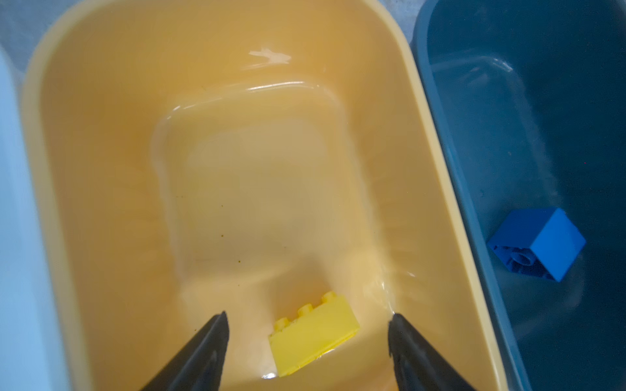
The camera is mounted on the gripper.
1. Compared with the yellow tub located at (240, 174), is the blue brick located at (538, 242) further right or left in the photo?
Right
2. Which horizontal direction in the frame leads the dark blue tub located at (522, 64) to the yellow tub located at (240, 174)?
Left
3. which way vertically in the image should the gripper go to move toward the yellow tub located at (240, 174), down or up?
Up
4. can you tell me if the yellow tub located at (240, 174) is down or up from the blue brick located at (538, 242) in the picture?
Up
